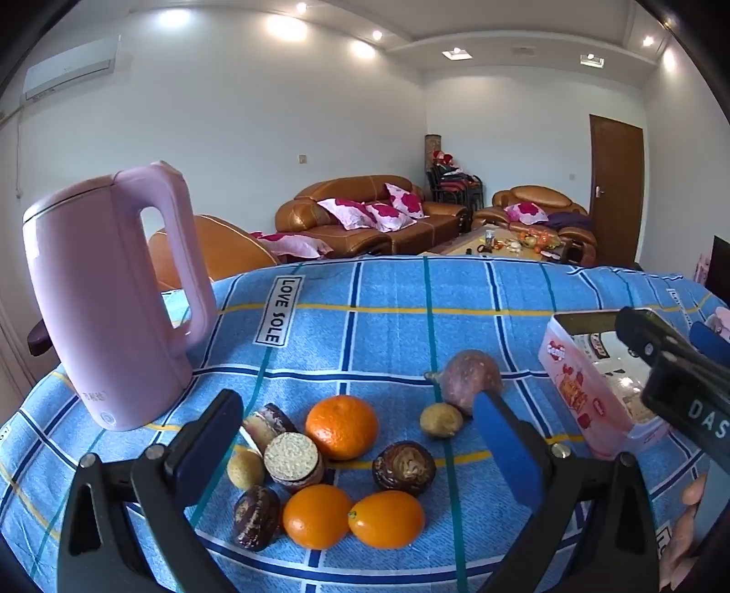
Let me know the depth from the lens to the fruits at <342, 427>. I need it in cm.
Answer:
15.8 centimetres
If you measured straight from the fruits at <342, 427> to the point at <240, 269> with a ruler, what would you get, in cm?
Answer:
84.6 centimetres
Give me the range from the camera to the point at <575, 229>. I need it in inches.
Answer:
89.2 inches
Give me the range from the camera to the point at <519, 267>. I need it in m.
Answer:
0.296 metres
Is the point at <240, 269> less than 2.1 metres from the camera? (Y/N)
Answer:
Y
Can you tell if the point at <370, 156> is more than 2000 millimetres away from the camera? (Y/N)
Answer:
Y
